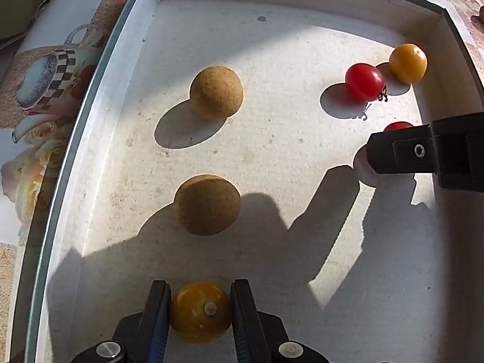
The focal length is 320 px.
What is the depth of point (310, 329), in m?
0.123
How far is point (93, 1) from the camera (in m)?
0.193
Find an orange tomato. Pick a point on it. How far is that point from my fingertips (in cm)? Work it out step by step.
Where the fingertips would meet: at (200, 290), depth ≈ 13.1 cm
Orange tomato: at (201, 312), depth ≈ 10.5 cm
Forward = object depth - fingertip depth = 10.5 - 13.1 = -2.6 cm
Right of the fingertips ≈ 0.1 cm
Down from the fingertips ≈ 0.1 cm
Distance = √(forward² + right² + down²) = √((-2.6)² + 0.1² + 0.1²) = 2.6 cm
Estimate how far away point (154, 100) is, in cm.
16.3
